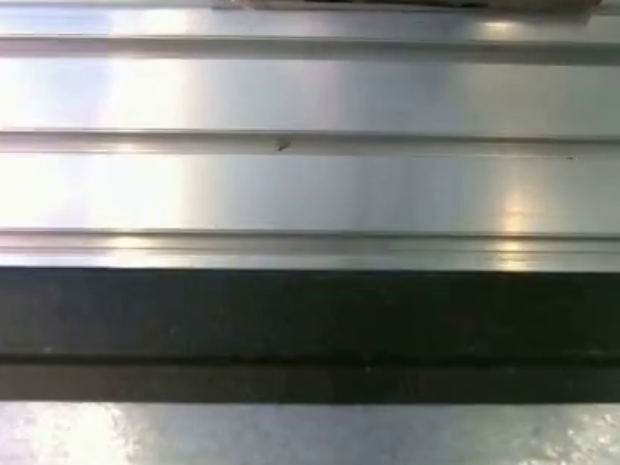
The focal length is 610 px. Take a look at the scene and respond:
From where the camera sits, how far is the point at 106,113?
0.241m

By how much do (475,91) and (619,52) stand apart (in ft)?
0.210

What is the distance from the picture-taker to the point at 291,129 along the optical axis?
24.3 centimetres

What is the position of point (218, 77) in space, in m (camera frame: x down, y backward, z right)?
(-0.062, -0.245, -0.037)

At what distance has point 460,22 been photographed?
0.252m

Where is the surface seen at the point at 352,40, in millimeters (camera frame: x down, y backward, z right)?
(-77, -249, 17)

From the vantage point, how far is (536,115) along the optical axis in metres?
0.247

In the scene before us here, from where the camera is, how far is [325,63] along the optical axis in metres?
0.248

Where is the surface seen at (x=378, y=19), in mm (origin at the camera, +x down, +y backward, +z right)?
(-87, -251, 28)

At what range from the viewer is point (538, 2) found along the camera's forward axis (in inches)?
9.81

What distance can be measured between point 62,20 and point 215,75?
0.066 metres

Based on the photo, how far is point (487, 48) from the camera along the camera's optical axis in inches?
9.90

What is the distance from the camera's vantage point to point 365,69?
0.248 meters

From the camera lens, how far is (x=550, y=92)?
0.817 ft
